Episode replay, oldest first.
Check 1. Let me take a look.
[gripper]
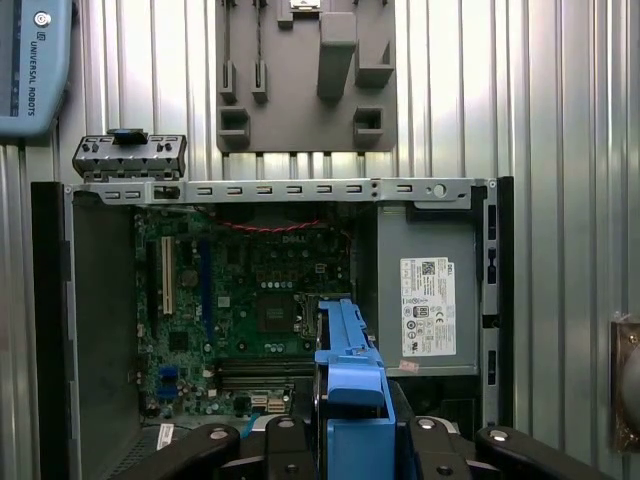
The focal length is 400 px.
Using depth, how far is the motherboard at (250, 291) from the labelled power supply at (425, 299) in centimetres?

21.4 cm

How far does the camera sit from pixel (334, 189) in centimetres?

29.1 cm

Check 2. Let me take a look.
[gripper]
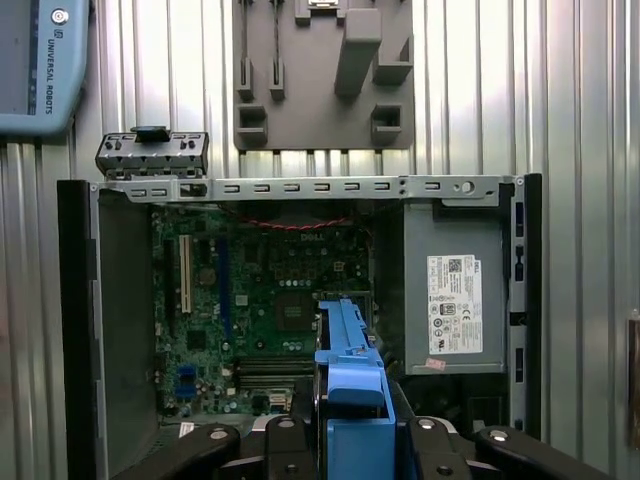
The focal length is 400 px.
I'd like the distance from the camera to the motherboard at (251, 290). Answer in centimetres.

44.8 cm

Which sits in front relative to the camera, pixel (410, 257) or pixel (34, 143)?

pixel (410, 257)

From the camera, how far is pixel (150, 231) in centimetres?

44.0 cm

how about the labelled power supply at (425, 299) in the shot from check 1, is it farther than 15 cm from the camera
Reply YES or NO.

YES

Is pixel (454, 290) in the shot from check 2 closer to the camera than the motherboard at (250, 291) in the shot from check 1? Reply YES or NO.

YES

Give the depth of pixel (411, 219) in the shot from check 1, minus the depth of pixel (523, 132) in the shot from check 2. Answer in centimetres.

-15.7 cm

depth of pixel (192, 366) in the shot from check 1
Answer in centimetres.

45.0 cm

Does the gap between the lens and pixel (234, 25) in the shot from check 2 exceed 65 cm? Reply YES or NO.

NO

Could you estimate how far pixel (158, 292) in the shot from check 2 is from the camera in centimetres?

44.5 cm

